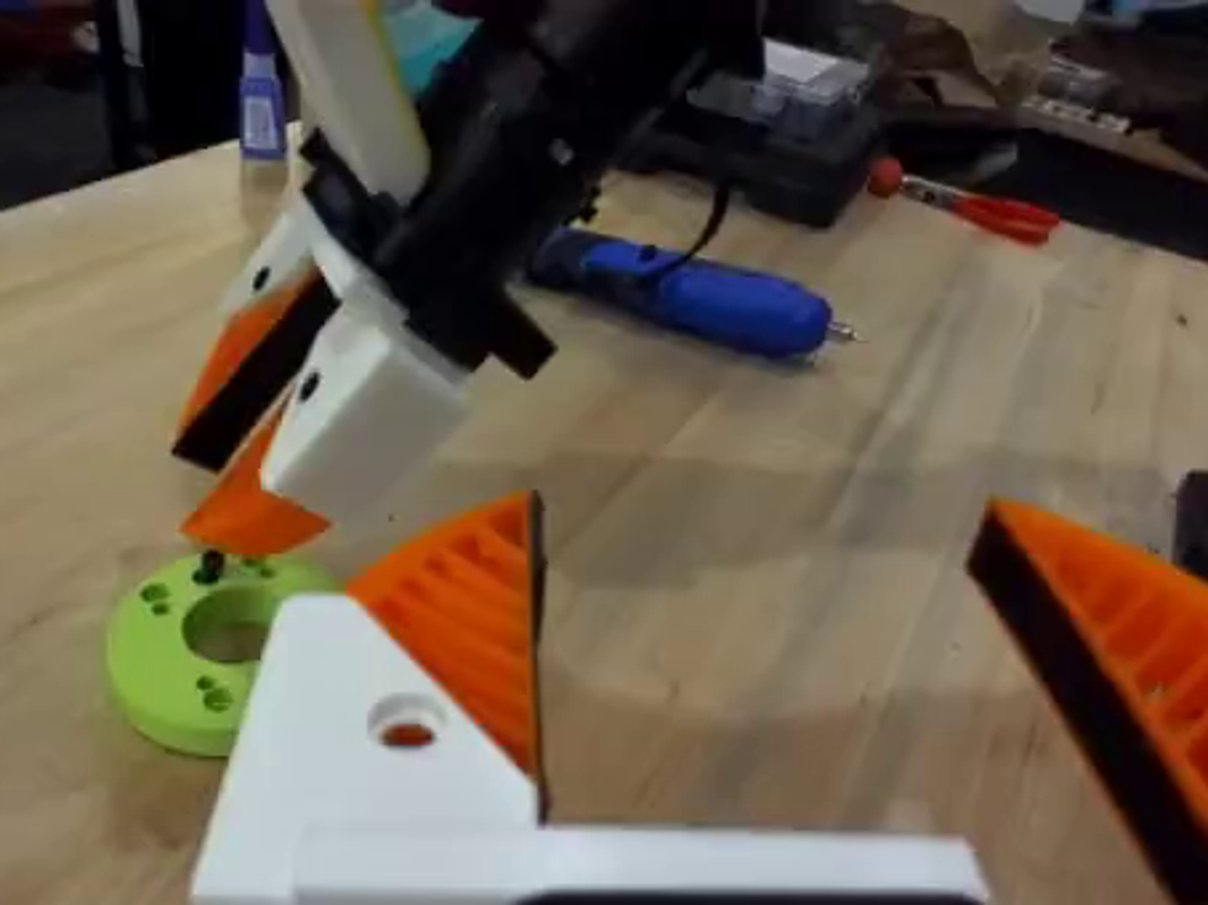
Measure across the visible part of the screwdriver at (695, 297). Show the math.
True size ≈ 4.5 cm
Opposite edges: (686, 334), (704, 262)
Apparent size = √((704 − 686)² + (334 − 262)²) = 74 px
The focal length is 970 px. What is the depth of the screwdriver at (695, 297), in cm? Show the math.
Depth = focal length × true size / apparent size = 970 × 4.5 / 74 = 59.0 cm
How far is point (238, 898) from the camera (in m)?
0.093
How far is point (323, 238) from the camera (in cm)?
30.7
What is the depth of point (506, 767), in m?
0.107
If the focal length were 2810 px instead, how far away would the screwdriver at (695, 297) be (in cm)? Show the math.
Depth = focal length × true size / apparent size = 2810 × 4.5 / 74 = 170.9 cm
